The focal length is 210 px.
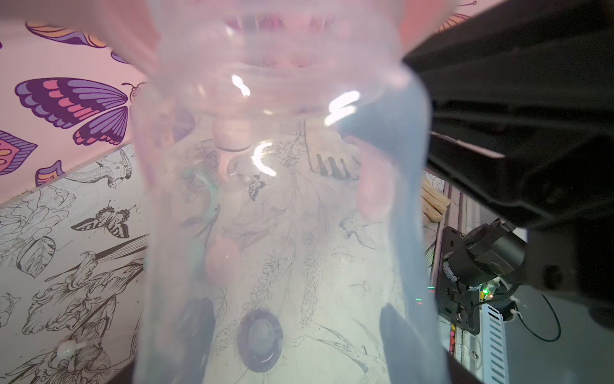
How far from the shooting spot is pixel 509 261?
320 millimetres

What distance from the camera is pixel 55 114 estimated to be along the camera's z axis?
0.407 meters

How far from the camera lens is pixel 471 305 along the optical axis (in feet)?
1.284

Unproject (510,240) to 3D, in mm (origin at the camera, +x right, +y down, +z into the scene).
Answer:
(318, 73, 318)

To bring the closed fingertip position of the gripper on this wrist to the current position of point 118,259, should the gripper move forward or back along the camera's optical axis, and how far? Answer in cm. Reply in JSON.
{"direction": "forward", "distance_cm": 25.9}

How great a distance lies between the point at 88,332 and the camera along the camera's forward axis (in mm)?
291

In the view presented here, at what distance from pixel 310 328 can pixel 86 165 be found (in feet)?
2.013

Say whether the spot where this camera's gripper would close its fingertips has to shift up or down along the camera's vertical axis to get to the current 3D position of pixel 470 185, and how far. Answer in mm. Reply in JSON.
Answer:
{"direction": "up", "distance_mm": 52}

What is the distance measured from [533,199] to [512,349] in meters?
0.479

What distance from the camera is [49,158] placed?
426 mm

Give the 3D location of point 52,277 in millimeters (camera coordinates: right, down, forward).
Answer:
(-368, 126, 323)

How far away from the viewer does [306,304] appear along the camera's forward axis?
0.179 metres

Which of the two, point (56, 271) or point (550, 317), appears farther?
point (550, 317)

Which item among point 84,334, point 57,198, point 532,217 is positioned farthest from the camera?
point 57,198

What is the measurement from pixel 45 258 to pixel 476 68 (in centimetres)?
54.3

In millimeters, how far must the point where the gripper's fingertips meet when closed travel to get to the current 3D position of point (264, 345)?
198

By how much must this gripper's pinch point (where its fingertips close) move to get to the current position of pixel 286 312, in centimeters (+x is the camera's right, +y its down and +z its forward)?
(-0.8, 4.5, 8.2)

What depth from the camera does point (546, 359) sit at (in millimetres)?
360

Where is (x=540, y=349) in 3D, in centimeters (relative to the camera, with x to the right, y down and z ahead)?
(41.7, 25.8, 36.8)

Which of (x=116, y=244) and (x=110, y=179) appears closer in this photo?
(x=116, y=244)

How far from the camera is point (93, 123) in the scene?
46.4cm

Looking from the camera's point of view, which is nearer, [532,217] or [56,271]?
[532,217]

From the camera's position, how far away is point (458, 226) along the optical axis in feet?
1.669

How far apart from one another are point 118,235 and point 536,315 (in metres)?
0.776

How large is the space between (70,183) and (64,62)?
209 millimetres

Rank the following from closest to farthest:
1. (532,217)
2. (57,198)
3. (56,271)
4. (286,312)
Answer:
(532,217) < (286,312) < (56,271) < (57,198)

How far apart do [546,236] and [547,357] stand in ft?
1.666
